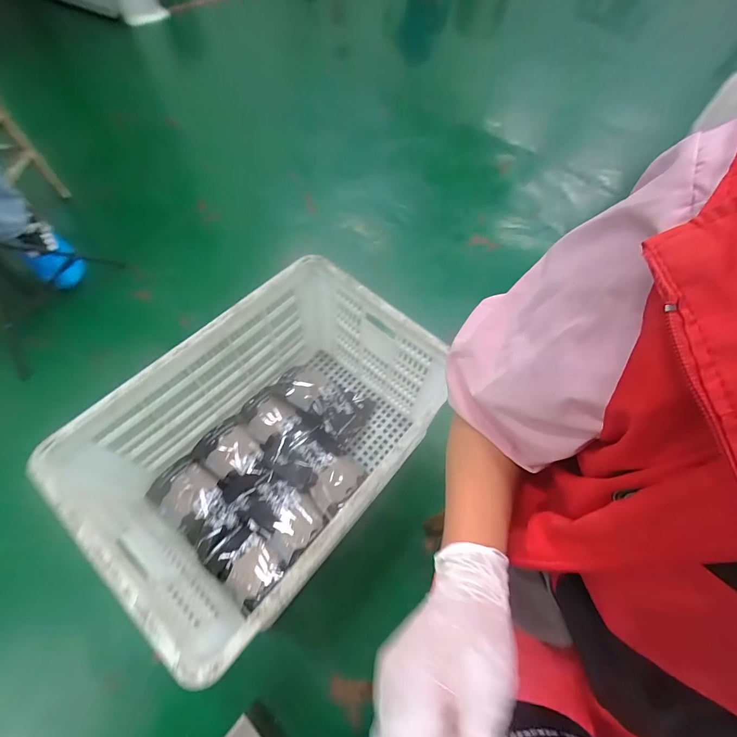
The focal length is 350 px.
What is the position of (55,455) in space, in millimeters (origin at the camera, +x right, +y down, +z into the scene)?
(-470, 131, 531)

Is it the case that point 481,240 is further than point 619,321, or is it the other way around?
point 481,240

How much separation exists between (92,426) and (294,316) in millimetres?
449

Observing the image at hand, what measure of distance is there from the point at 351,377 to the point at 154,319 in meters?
0.729

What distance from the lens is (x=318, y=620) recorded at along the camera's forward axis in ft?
2.397

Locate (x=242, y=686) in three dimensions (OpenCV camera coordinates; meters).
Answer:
(-0.233, 0.587, 0.653)

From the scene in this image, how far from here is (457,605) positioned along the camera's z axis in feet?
0.701

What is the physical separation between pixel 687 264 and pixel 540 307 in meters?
0.099

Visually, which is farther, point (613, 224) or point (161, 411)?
point (161, 411)

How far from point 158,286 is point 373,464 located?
0.949 meters

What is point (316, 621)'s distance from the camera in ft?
2.391

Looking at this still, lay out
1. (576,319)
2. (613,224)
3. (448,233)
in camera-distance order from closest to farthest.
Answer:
(613,224) → (576,319) → (448,233)

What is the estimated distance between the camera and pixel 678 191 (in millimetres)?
151

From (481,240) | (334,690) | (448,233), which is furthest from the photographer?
(448,233)

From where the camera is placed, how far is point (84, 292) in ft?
3.567

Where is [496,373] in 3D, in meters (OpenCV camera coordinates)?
(0.100, 0.004, 0.278)

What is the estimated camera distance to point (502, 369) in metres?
0.268

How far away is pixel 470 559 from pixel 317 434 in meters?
0.702

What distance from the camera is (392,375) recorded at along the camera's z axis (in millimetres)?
878

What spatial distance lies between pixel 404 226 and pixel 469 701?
4.576 feet

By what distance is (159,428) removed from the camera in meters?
0.708

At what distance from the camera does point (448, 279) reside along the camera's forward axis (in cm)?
127.1

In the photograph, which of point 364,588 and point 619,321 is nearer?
point 619,321
